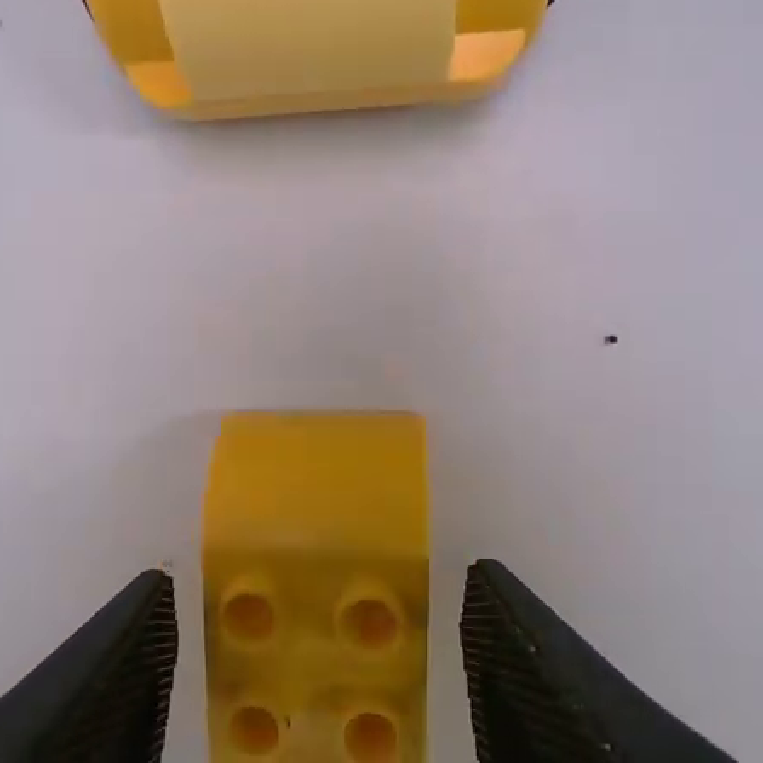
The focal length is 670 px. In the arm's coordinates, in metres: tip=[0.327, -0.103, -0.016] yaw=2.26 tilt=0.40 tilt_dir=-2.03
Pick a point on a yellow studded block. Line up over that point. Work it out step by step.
Yellow studded block: pixel (317, 508)
Spot straight below the gripper: (321, 601)
Gap right in the image ≈ 0.001 m
Gap up in the image ≈ 0.015 m
Image right, in the arm's axes = (cos(yaw), sin(yaw)) = (cos(2.26), sin(2.26)) = (-0.636, 0.772)
Image up, in the arm's axes = (-sin(yaw), cos(yaw)) = (-0.772, -0.636)
Move = gap right · image right + gap up · image up = 0.001 · (-0.636, 0.772) + 0.015 · (-0.772, -0.636) = (-0.012, -0.009) m
Target = tip + move = (0.327, -0.103) + (-0.012, -0.009) = (0.315, -0.112) m
Length of the move = √((-0.012)² + (-0.009)²) = 0.015 m
Lined up before moving (within 0.02 m)? 0.015 < 0.02, so yes
